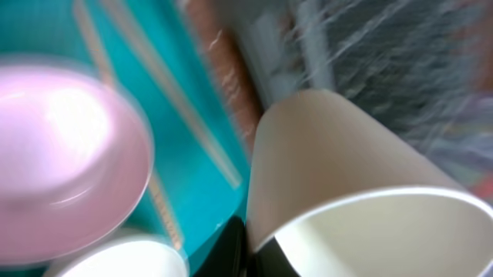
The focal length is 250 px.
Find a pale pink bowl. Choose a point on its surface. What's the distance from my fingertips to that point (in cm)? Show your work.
Where the fingertips would meet: pixel (244, 227), depth ≈ 9.5 cm
Pale pink bowl: pixel (78, 150), depth ≈ 19.0 cm
Ahead = object depth − fingertip depth = 19.0 − 9.5 = 9.5 cm
Right of the fingertips ≈ -12.9 cm
Down from the fingertips ≈ -2.5 cm
Straight-line distance = √(ahead² + right² + down²) = √(9.5² + (-12.9)² + (-2.5)²) = 16.2 cm
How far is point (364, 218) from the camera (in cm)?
11.6
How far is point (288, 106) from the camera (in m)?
0.120
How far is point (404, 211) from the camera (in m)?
0.102
